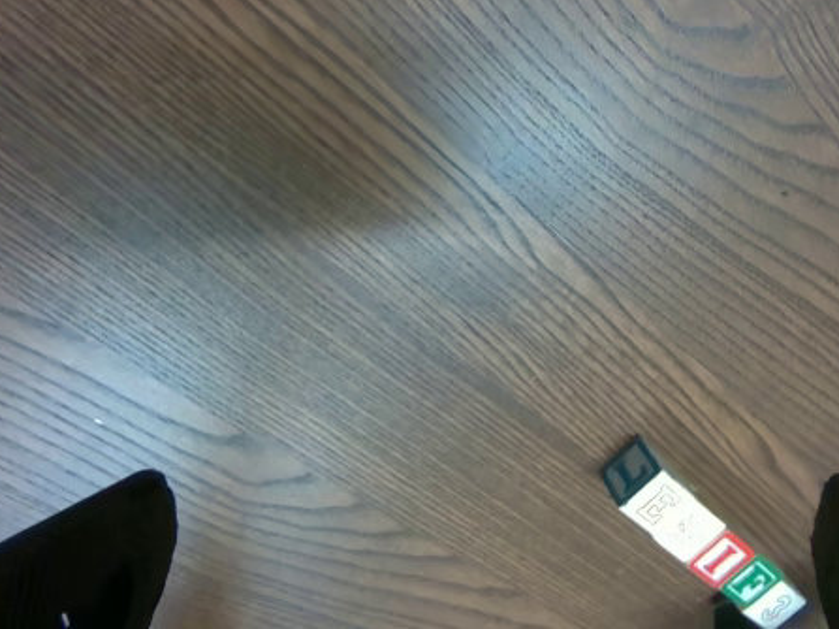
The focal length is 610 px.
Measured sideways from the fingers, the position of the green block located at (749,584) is 0.147 m to the right.
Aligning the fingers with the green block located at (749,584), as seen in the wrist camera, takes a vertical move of 0.224 m down.
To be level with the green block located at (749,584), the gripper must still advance 0.162 m.
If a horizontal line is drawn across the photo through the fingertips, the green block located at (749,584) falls below it.
